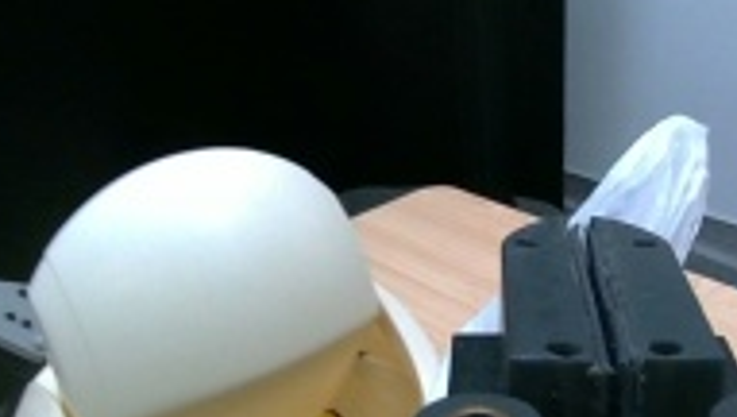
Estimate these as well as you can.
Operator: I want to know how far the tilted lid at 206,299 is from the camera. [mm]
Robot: Depth: 227 mm.
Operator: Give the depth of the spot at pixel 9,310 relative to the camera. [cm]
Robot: It's 39.7 cm away.
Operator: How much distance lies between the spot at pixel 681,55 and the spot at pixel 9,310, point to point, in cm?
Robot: Around 160.1 cm, point to point.
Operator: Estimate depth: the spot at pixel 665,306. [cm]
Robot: That's 8.5 cm.
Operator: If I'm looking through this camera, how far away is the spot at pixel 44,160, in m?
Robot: Depth: 1.231 m.
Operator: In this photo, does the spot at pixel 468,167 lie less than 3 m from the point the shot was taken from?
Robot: Yes.
